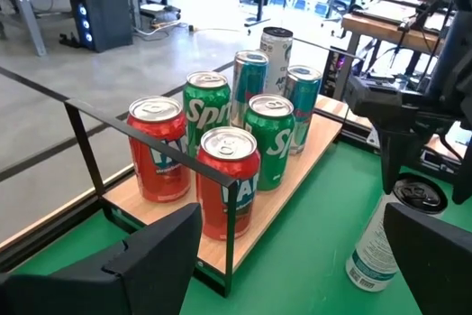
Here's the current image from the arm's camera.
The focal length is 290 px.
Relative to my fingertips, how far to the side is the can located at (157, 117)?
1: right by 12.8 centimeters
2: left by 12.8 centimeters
2

